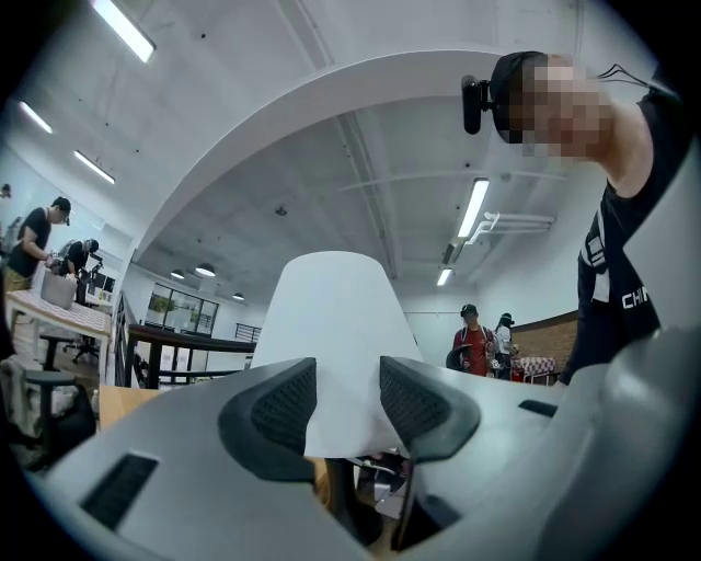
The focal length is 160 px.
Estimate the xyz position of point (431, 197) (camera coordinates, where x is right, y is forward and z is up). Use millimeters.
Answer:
(1505, 2727, 1482)

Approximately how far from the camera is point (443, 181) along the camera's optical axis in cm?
233.3

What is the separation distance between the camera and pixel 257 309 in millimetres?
7406

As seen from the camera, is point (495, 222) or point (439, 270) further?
point (439, 270)

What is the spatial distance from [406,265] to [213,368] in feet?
34.697

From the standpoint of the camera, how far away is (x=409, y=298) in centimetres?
640.5

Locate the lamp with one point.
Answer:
(334,340)

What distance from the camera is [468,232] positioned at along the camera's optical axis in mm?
2521

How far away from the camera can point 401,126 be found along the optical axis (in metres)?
1.663

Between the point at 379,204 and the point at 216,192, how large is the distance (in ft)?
11.755

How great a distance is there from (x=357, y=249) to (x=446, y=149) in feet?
11.632

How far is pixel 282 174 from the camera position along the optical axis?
264.8cm

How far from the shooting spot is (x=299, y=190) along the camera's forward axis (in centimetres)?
300.6

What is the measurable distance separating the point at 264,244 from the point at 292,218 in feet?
5.909

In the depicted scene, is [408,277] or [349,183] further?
[408,277]

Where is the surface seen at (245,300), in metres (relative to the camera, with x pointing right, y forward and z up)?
(-5.401, 7.766, -1.213)

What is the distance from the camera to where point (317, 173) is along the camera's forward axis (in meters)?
2.644

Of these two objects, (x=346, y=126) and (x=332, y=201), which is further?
(x=332, y=201)
